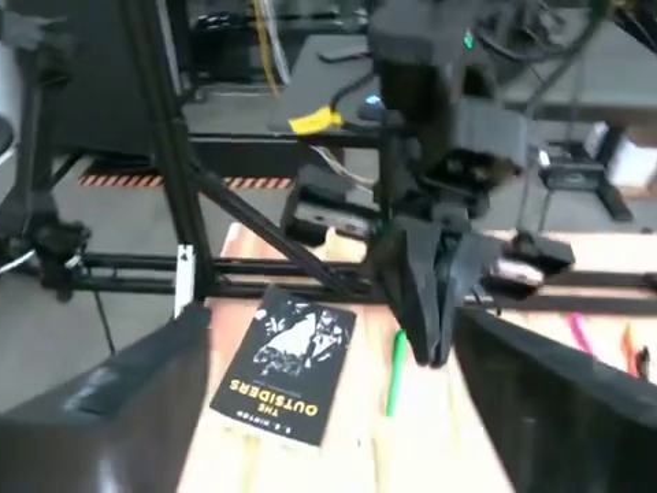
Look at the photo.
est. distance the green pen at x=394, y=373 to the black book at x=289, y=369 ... 13.8 centimeters.
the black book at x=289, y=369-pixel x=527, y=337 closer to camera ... Pixel x=527, y=337.
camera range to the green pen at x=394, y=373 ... 58.7 centimeters.
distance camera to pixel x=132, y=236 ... 204.8 centimeters.
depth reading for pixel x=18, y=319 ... 164.4 centimeters.
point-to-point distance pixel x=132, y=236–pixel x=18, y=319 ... 59.7 centimeters.
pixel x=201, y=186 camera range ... 56.1 centimeters.
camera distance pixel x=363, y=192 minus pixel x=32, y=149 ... -29.6 centimeters.
